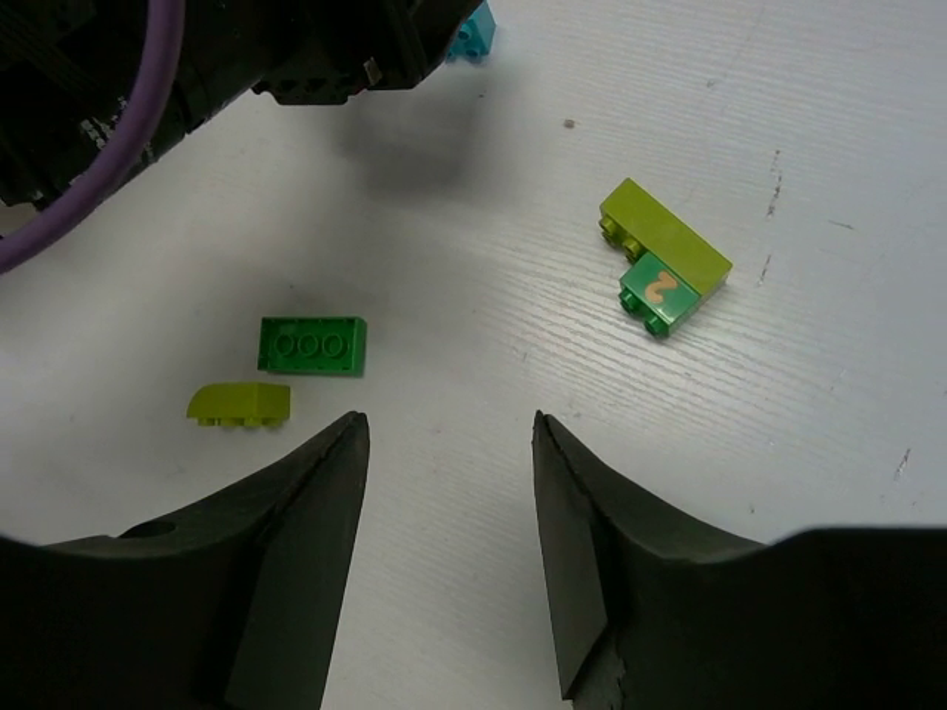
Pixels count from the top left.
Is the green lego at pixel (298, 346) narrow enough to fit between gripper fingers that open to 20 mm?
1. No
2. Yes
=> 1.
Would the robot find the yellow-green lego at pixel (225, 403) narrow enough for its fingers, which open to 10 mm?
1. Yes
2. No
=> 2.
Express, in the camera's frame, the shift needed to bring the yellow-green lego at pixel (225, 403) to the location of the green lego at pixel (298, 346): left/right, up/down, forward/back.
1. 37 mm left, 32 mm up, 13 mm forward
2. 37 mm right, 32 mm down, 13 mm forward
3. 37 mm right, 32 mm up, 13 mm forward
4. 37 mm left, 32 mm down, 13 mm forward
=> 3.
